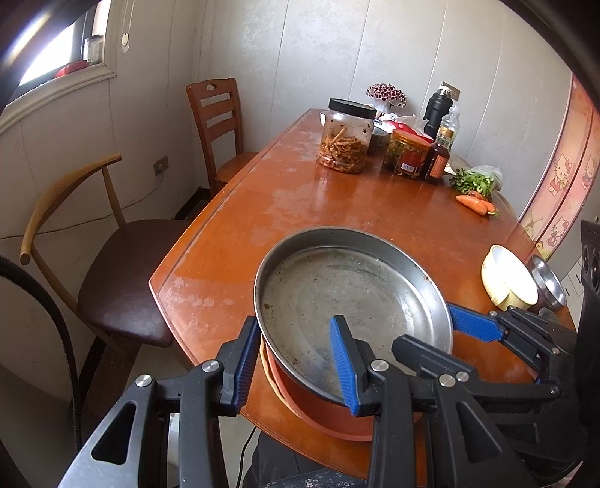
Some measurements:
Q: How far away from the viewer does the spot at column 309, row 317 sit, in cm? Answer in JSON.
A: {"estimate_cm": 14.6}
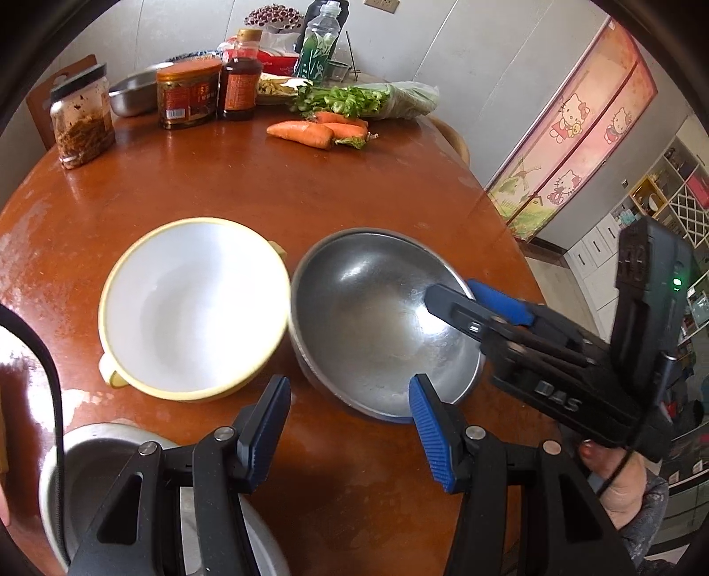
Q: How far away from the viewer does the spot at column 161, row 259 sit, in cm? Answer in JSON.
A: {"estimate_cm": 14.1}
